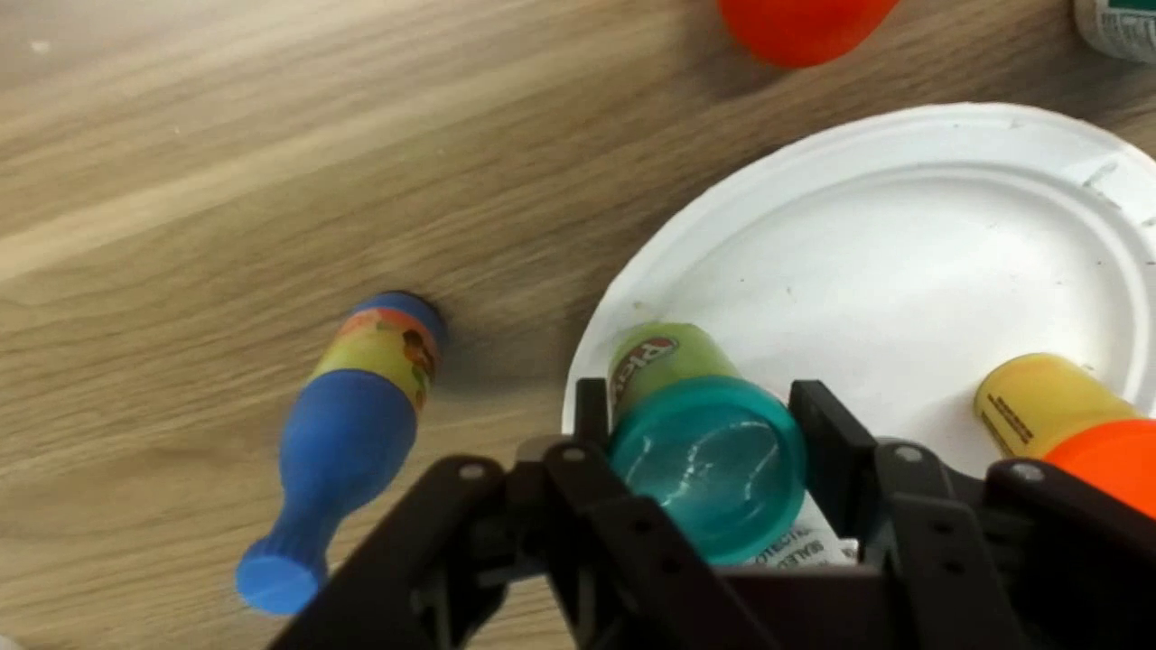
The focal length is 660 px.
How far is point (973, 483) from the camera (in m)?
0.124
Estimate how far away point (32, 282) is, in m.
0.218
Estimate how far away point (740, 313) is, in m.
0.227
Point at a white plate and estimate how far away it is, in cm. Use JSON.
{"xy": [921, 249], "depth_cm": 21.8}
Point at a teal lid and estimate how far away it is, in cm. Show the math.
Location: (708, 454)
Edges: (651, 394), (790, 525)
Size in the image = sqrt((790 - 651)**2 + (525 - 394)**2) = 191 px
True size ~ 4.5 cm
Depth = focal length * true size / size in the image = 660 * 4.5 / 191 = 15.5 cm
